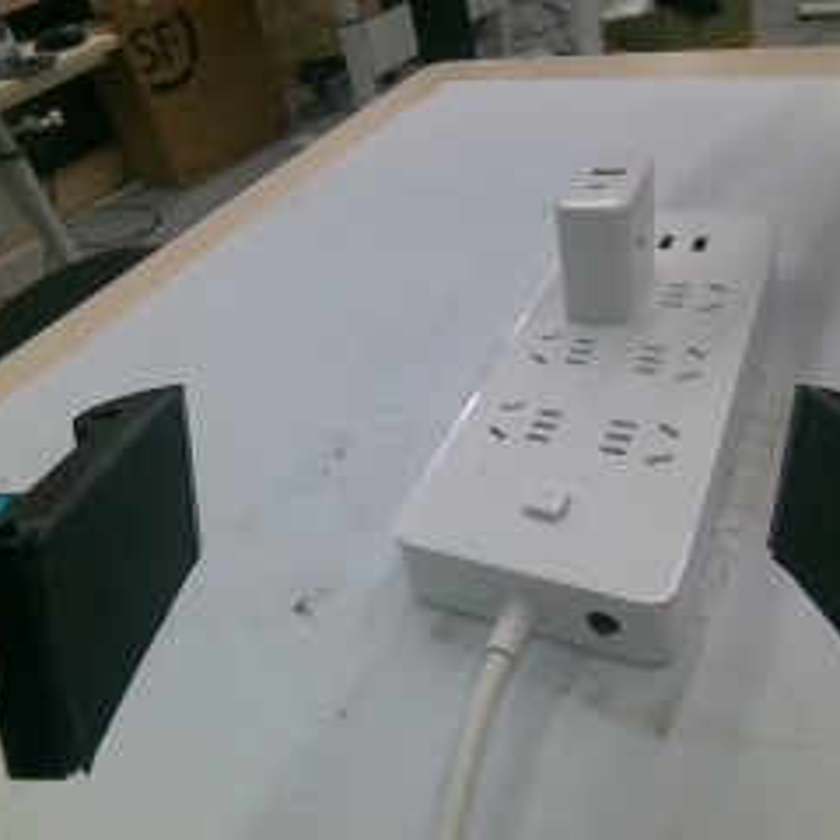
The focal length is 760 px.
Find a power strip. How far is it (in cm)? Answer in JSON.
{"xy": [558, 516], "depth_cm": 22.4}
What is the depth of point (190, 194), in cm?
258.8
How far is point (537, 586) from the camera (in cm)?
21.3
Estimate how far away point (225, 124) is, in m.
2.685
